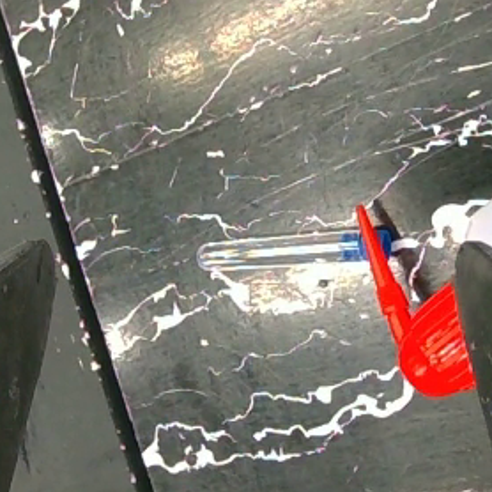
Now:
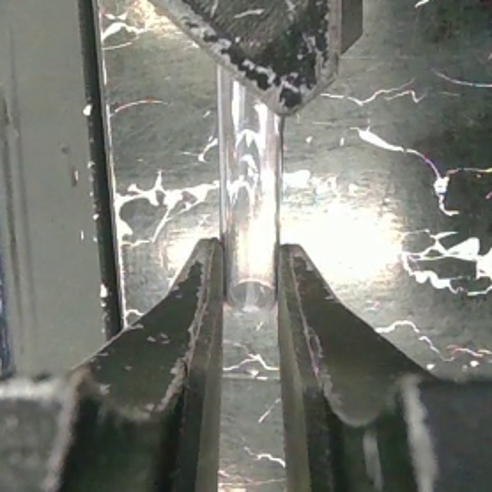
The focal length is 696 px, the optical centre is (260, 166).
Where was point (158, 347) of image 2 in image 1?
on the gripper
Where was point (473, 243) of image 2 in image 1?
out of view
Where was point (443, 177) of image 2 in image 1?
out of view
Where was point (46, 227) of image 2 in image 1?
out of view
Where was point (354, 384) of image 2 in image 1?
on the gripper
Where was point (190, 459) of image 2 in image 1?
on the gripper
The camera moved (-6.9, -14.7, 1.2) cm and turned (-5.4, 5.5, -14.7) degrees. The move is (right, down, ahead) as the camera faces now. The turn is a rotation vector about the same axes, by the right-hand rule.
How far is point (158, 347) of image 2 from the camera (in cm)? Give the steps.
In image 1: it moves with the camera, so can't triangulate
Estimated depth ≈ 8.8 cm
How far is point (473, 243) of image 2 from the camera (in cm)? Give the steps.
In image 1: out of view, so can't triangulate
Estimated depth ≈ 27.2 cm
